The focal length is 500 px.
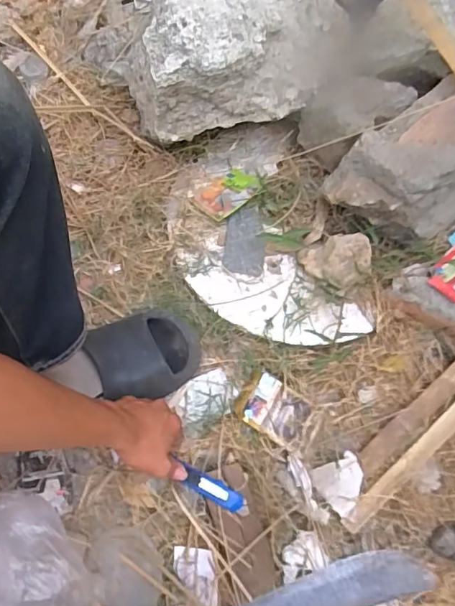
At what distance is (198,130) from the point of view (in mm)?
746

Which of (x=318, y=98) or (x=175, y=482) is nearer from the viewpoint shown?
(x=175, y=482)

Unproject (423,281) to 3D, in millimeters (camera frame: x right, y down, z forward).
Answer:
(257, -39, 753)

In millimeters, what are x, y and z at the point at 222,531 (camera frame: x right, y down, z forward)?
(-15, 267, 668)

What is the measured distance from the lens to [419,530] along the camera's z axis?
2.309 feet

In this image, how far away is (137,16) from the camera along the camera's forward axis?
883 millimetres

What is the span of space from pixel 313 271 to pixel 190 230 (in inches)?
7.65

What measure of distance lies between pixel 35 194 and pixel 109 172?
0.479 meters

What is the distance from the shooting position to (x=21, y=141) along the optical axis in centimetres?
31.1

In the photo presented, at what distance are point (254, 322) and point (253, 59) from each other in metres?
0.374

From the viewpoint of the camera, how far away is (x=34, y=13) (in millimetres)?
870

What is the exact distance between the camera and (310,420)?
2.358 feet

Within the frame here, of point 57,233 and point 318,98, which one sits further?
point 318,98

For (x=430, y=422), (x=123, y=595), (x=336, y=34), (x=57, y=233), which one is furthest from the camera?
(x=336, y=34)

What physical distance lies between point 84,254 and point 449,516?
1.921 ft

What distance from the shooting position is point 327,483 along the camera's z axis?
2.332ft

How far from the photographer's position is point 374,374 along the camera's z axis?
2.485 ft

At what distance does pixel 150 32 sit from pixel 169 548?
0.679m

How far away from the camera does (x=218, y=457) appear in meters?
0.710

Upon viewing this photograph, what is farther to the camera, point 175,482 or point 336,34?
point 336,34

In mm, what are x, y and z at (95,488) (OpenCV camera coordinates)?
(-177, 236, 682)

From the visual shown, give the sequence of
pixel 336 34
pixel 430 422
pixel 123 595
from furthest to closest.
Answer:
pixel 336 34, pixel 430 422, pixel 123 595

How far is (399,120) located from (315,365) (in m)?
0.356
